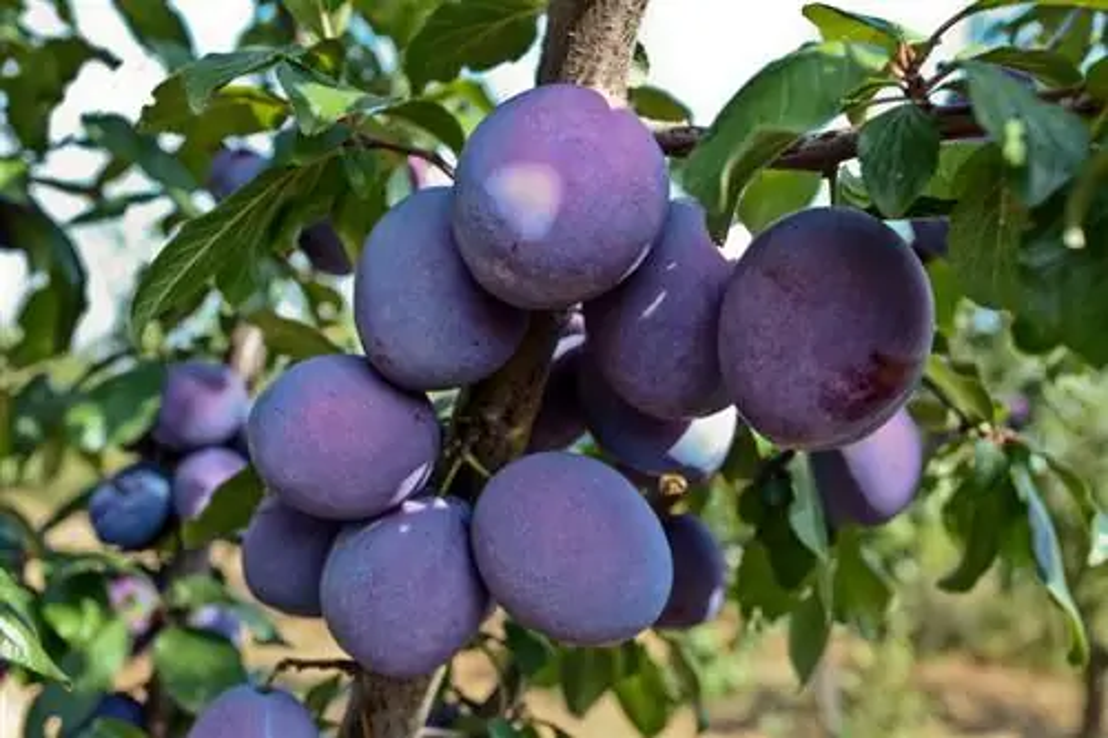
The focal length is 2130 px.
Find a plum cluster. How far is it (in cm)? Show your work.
Position in the image: (603, 384)
Opposite edges: (244, 544), (909, 251)
Size in pixels = √((909 − 244)² + (544 − 251)²) = 727 px
Physical size ≈ 17.8 cm
Distance from the camera = focal length × physical size ÷ size in pixels = 2130 × 17.8 ÷ 727 = 52.2 cm
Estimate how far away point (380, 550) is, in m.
0.531
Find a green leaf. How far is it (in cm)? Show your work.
Position in the image: (770, 120)
Opposite edges: (692, 193), (856, 47)
Size in pixels = √((856 − 692)² + (193 − 47)²) = 220 px
Physical size ≈ 4.4 cm
Distance from the camera = focal length × physical size ÷ size in pixels = 2130 × 4.4 ÷ 220 = 42.6 cm
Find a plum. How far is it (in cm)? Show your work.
Position in the image: (825, 329)
Opposite edges: (787, 446), (860, 211)
Size in pixels = √((860 − 787)² + (446 − 211)²) = 246 px
Physical size ≈ 5.7 cm
Distance from the camera = focal length × physical size ÷ size in pixels = 2130 × 5.7 ÷ 246 = 49.4 cm
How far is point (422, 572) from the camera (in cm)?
52.8
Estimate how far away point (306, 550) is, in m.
0.568
